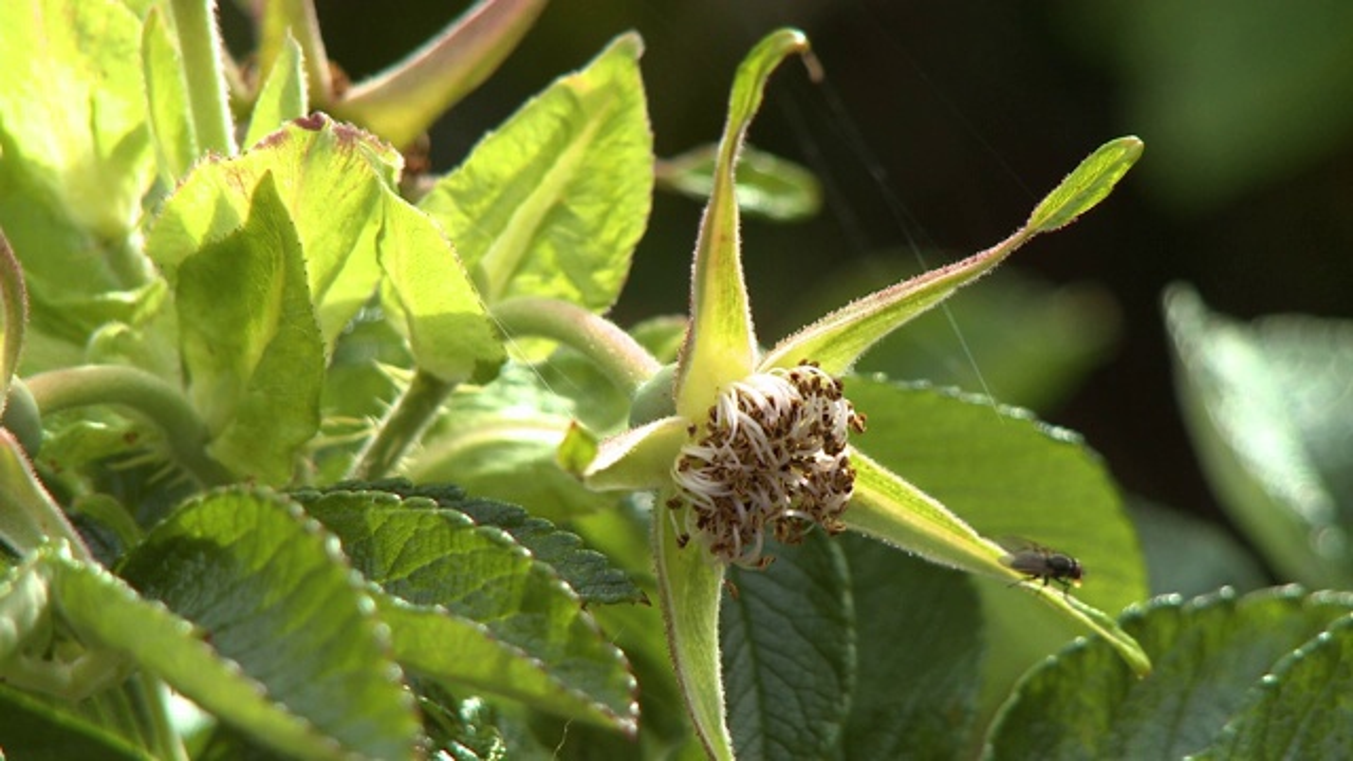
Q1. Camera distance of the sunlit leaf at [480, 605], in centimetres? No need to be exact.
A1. 16 centimeters.

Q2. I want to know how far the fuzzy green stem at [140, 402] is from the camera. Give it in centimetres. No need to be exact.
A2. 19 centimeters.

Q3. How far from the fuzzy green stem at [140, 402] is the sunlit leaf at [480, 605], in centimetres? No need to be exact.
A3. 4 centimeters.

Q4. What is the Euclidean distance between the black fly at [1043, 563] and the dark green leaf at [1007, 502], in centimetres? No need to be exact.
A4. 3 centimeters.

